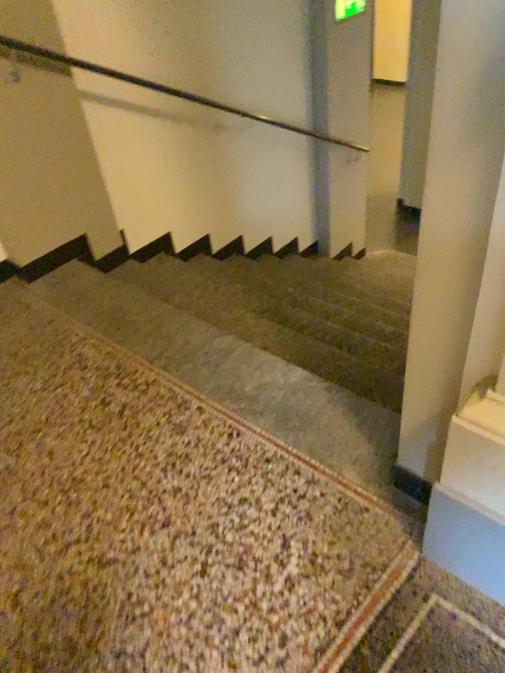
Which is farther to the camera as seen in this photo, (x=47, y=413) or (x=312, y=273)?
(x=312, y=273)

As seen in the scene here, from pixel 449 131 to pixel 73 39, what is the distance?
2.16 m

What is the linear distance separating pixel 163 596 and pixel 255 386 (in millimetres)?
748

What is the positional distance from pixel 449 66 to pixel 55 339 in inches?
72.2

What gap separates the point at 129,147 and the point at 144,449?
1.80m

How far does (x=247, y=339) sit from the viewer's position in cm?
232

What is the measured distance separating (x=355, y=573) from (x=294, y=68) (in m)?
3.37

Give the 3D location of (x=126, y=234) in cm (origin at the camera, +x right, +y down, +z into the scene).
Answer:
(-70, -54, 313)

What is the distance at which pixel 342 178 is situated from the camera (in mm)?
4387

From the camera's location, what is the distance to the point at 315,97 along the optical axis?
3945 mm

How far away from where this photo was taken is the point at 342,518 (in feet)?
4.88

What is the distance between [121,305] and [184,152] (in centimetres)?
128

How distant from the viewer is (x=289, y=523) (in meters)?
1.50

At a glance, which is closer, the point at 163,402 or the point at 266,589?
the point at 266,589

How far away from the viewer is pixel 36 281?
8.55 feet

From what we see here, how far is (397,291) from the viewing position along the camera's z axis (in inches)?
145

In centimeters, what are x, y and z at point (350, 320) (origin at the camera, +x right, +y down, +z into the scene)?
(51, -4, 286)

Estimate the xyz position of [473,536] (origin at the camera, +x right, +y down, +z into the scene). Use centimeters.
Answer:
(48, 44, 119)

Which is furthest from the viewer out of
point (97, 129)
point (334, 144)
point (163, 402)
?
point (334, 144)

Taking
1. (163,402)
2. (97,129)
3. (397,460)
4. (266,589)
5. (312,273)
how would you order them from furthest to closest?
(312,273), (97,129), (163,402), (397,460), (266,589)

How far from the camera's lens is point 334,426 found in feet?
5.71

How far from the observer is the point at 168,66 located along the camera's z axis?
2.93 metres

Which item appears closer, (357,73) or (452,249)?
(452,249)
